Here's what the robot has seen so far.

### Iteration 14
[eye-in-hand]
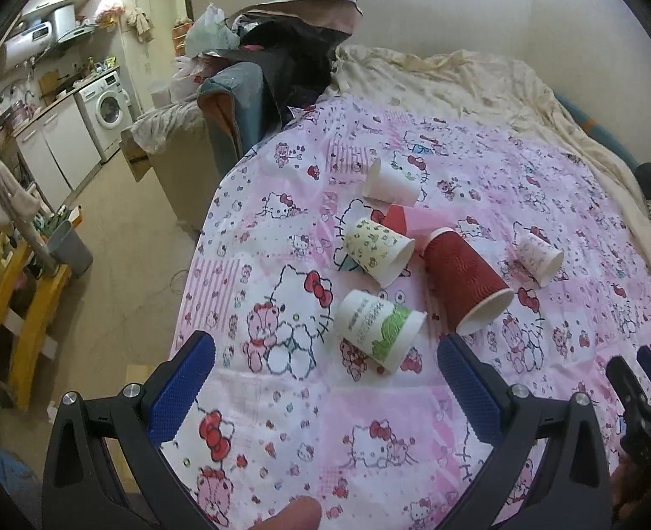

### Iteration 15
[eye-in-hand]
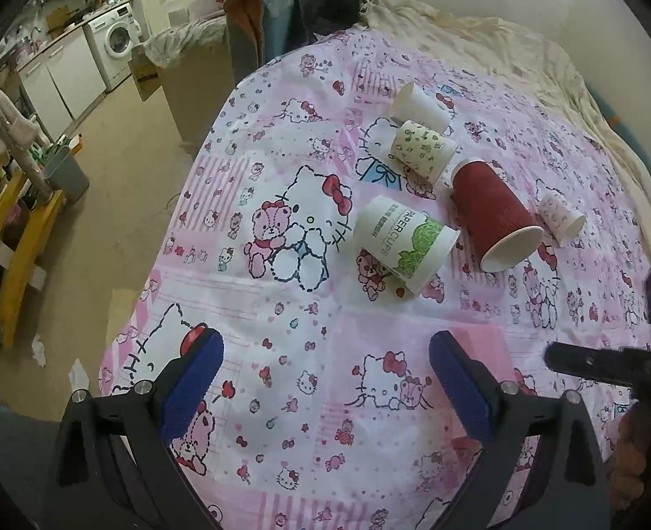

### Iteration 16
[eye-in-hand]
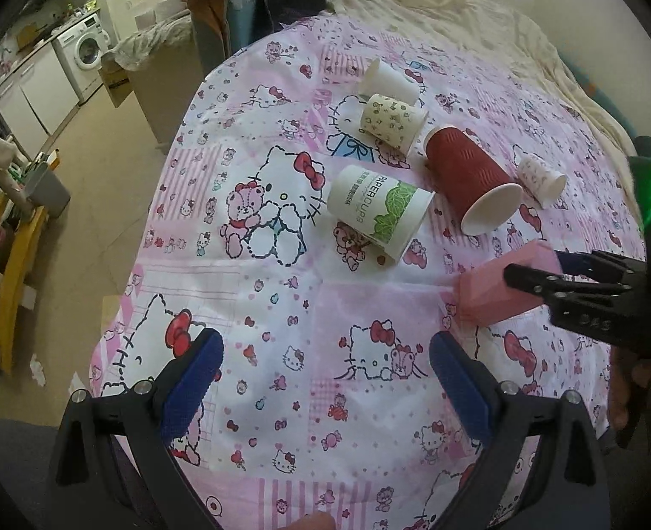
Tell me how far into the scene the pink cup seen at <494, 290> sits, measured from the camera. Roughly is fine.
181 mm
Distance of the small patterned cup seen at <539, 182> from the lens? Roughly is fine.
277 mm
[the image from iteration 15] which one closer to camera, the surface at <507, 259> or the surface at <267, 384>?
The surface at <267, 384>
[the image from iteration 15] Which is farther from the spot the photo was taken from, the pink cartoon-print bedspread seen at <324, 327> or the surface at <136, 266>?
The surface at <136, 266>
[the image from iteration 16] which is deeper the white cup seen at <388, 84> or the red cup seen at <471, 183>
The white cup
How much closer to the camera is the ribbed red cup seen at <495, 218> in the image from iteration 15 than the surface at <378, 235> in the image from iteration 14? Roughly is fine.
74 mm
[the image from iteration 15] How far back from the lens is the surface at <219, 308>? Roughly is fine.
216 mm
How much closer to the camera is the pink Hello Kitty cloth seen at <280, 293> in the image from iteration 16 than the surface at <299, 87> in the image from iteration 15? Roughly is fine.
121 mm
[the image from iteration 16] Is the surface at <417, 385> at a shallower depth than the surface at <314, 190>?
Yep
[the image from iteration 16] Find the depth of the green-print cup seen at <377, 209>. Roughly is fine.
205 mm
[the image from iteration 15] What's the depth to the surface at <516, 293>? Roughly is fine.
257 mm
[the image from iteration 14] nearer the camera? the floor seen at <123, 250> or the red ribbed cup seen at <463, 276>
The red ribbed cup
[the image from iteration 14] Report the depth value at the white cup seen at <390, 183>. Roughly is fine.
381 mm
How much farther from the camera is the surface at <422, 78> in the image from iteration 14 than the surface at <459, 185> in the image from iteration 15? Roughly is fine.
679 mm
